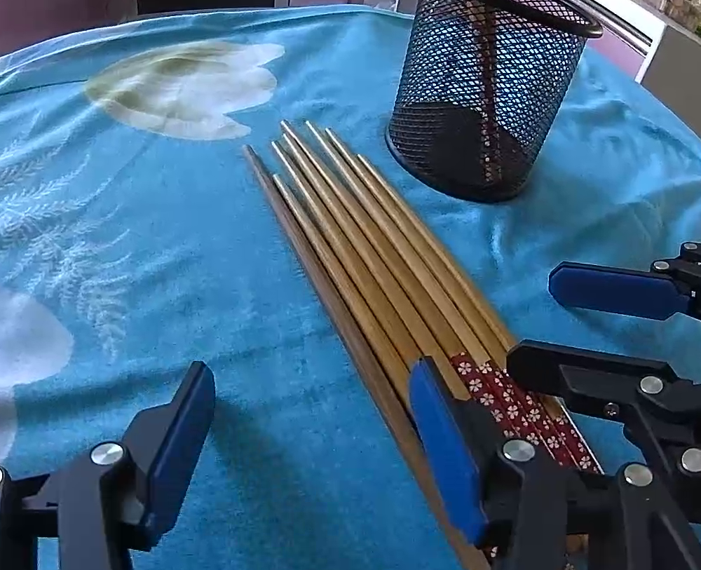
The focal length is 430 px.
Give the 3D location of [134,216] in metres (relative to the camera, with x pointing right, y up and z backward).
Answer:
(-0.089, 0.027, -0.160)

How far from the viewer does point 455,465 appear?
0.08 metres

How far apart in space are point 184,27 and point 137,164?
16.2cm

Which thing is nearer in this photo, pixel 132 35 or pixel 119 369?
pixel 119 369

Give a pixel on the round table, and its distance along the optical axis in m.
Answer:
(24, 242), 0.142 m

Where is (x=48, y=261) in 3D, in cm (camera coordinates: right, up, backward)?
(-11.8, 0.8, -13.9)

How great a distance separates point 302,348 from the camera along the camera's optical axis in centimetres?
14.0

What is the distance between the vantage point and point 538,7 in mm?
177

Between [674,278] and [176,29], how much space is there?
0.34 m

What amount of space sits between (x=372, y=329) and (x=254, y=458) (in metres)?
0.06

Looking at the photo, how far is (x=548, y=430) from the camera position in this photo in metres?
0.13

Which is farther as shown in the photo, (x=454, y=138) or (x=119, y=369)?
(x=454, y=138)

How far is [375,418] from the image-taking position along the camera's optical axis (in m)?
0.13

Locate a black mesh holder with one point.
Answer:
(486,86)

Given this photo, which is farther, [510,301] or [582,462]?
[510,301]

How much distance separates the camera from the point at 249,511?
10.6 cm

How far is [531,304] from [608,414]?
0.231 feet

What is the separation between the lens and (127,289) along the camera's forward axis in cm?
14.0

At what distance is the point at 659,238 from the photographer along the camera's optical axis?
0.21 meters
